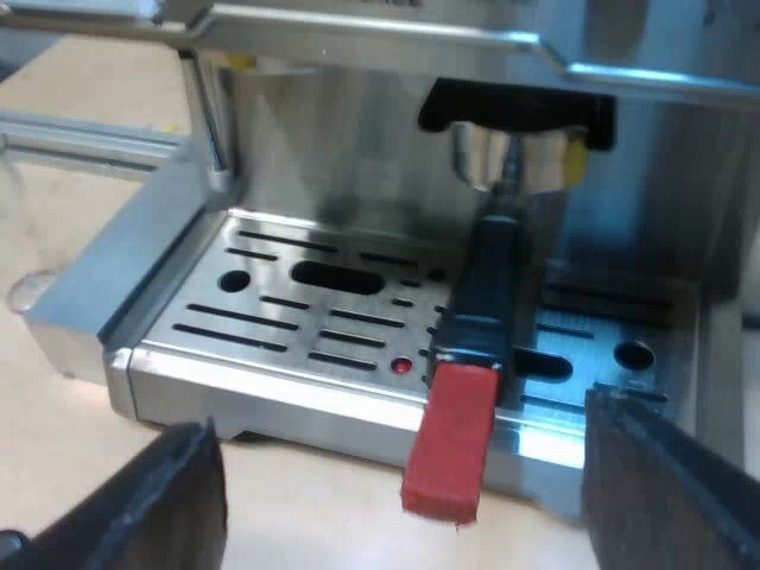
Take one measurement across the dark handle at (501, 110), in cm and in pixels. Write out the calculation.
Actual size: about 7.4 cm
Opposite edges: (425, 102), (615, 124)
Size in pixels = sqrt((615 - 425)^2 + (124 - 102)^2) = 191 px
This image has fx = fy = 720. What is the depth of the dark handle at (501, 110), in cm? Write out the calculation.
Depth = focal length * actual size / size in pixels = 720 * 7.4 / 191 = 27.9 cm
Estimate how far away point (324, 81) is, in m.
0.37
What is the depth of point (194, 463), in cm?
10.7
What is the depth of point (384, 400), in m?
0.35
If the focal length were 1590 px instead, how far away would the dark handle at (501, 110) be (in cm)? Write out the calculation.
Depth = focal length * actual size / size in pixels = 1590 * 7.4 / 191 = 61.6 cm
